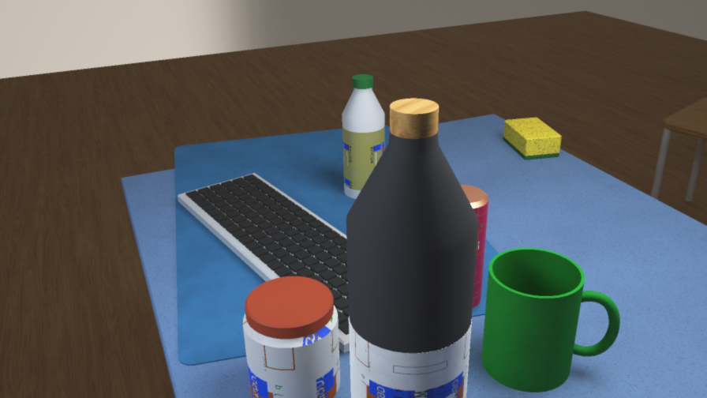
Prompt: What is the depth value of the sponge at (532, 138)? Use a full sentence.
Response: Along the camera's viewing axis, the sponge at (532, 138) is 1.098 m out.

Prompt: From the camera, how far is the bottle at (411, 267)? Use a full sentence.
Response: In this image, the depth of the bottle at (411, 267) is roughly 0.409 m.

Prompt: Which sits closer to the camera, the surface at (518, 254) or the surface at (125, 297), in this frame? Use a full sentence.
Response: Comparing the surface at (518, 254) and the surface at (125, 297), the smaller distance from the camera belongs to the surface at (518, 254).

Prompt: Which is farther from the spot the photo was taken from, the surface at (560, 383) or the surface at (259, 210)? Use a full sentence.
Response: Between the surface at (560, 383) and the surface at (259, 210), the one lying at greater depth is the surface at (259, 210).

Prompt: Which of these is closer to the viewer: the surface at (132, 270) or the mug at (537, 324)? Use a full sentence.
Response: From the camera's viewpoint, the closer of the surface at (132, 270) and the mug at (537, 324) is the mug at (537, 324).

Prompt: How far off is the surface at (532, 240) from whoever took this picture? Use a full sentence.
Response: In this image, the depth of the surface at (532, 240) is roughly 0.874 m.

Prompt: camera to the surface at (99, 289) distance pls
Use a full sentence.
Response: Along the camera's viewing axis, the surface at (99, 289) is 2.357 m out.

